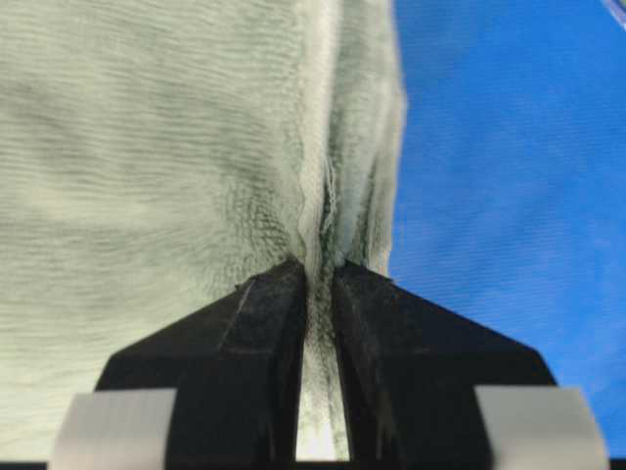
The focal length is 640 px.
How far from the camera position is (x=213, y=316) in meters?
0.100

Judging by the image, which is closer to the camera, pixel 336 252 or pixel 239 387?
pixel 239 387

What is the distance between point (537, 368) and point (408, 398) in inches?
0.71

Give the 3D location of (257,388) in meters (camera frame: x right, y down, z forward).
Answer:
(-0.006, 0.018, 0.078)

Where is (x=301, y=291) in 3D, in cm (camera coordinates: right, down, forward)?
(-0.1, 0.9, 11.9)

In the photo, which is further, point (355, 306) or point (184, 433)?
point (355, 306)

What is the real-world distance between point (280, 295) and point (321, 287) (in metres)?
0.030

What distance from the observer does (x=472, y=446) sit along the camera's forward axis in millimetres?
78

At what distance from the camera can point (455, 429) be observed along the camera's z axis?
0.078 metres

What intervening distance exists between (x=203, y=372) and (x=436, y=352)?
32 mm

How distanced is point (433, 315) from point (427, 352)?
0.058ft

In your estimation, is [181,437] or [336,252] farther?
[336,252]

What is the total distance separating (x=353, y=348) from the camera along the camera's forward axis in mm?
113

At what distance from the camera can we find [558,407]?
3.00 inches

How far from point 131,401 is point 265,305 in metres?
0.035

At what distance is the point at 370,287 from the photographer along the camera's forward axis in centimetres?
12.2

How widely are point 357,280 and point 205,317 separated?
38 millimetres

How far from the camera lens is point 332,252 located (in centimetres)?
15.0

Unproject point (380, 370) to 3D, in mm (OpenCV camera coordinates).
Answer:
(10, 17, 88)

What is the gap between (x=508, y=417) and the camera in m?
0.078

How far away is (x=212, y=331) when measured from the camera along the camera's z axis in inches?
3.67
